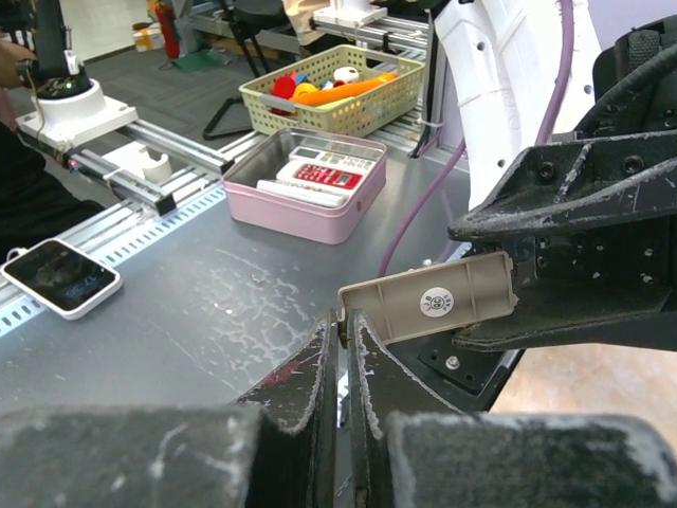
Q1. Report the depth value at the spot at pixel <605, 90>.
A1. 25.5 cm.

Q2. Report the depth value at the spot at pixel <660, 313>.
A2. 13.8 cm.

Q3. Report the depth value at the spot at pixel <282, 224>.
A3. 62.6 cm.

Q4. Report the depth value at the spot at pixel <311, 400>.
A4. 7.9 cm.

